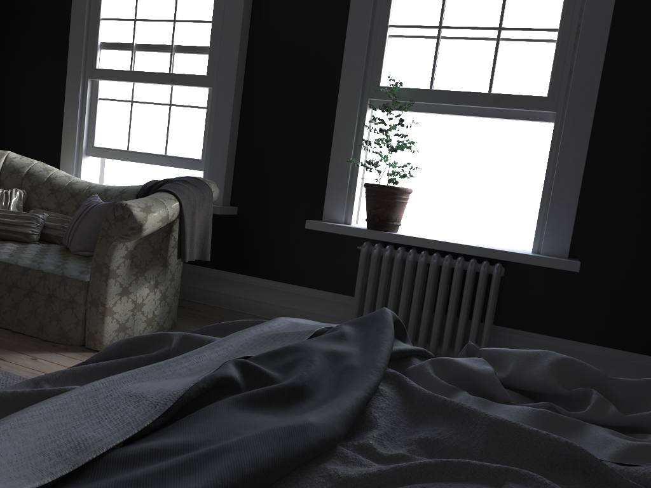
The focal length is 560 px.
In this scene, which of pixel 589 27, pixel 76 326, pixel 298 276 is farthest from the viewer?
pixel 298 276

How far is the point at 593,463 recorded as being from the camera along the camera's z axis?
107 cm

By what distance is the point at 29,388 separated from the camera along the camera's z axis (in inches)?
52.7

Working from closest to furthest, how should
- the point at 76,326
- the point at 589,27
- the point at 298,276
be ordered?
the point at 76,326 → the point at 589,27 → the point at 298,276

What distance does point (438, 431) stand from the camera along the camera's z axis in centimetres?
122

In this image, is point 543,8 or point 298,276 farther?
point 298,276

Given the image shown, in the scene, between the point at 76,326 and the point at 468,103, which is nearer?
the point at 76,326

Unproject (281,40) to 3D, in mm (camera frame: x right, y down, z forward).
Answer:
(-363, -1793, 4700)

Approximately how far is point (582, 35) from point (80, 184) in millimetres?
4058

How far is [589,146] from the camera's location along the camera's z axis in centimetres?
393

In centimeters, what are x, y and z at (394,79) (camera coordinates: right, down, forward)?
(50, -127, 409)

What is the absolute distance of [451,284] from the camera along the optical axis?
4333 millimetres

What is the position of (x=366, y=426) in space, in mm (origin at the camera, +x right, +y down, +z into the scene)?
(90, 377, 1238)

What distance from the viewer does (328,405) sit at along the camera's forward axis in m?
1.17

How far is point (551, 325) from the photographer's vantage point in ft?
13.4

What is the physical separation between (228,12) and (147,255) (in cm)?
230

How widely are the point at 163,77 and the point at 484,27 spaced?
2.76 metres

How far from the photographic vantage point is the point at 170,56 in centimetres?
500

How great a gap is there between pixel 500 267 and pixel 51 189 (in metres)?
3.72

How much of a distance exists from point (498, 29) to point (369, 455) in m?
3.69

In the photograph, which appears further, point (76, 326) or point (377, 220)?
point (377, 220)

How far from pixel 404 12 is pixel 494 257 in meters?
1.96

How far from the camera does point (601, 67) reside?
3.75 metres
